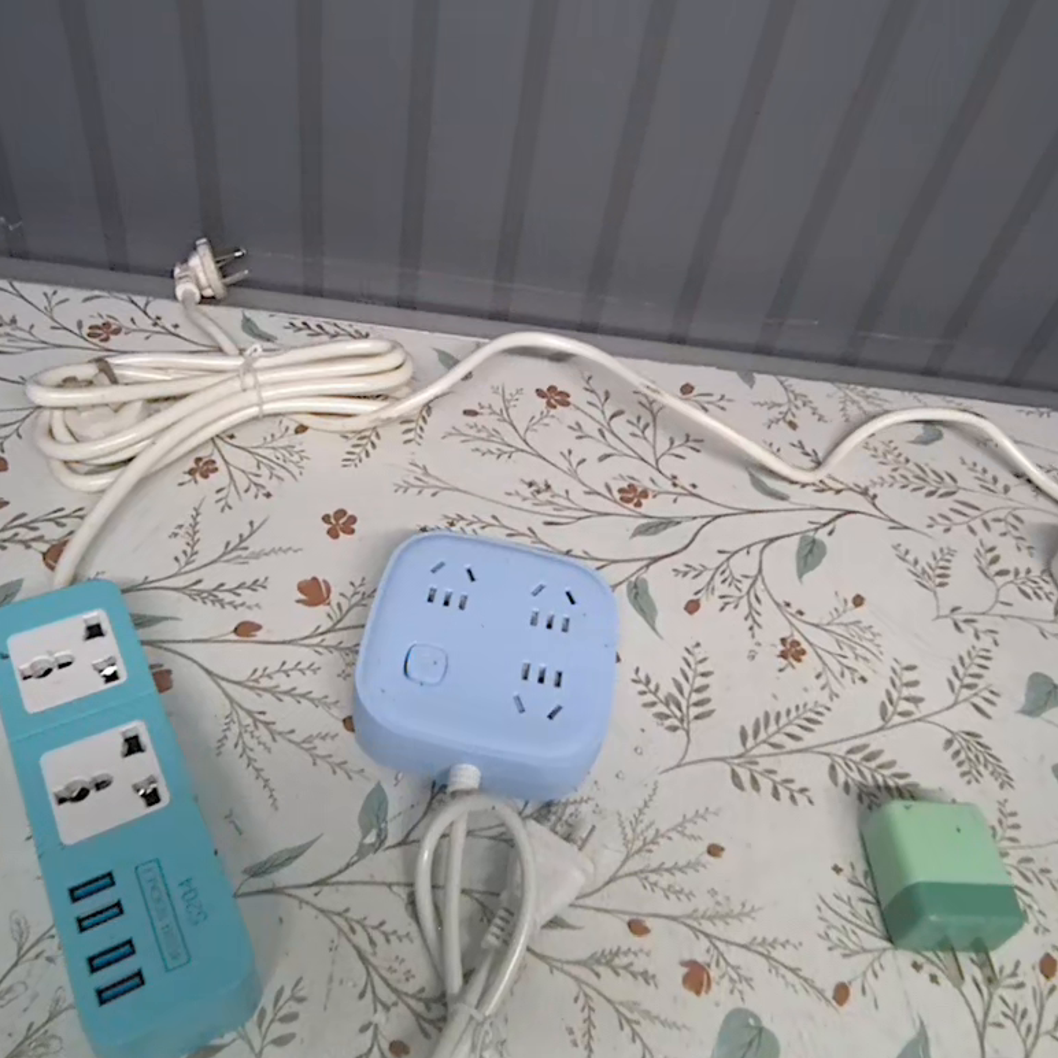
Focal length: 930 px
Input: Does nudging the light blue square socket located at (487, 674) toward the left edge of the picture mean closing in on the loose green plug cube located at (939, 880) sideways?
Output: no
Input: Which direction, left or right in the image, do you nudge the loose green plug cube located at (939, 880) to move it farther from the teal power strip located at (117, 825)?
Output: right
Input: To wedge a folded napkin into the gap between the light blue square socket located at (487, 674) and the teal power strip located at (117, 825), which side of the light blue square socket located at (487, 674) should it go against, from the camera's view: left or right?
Output: left
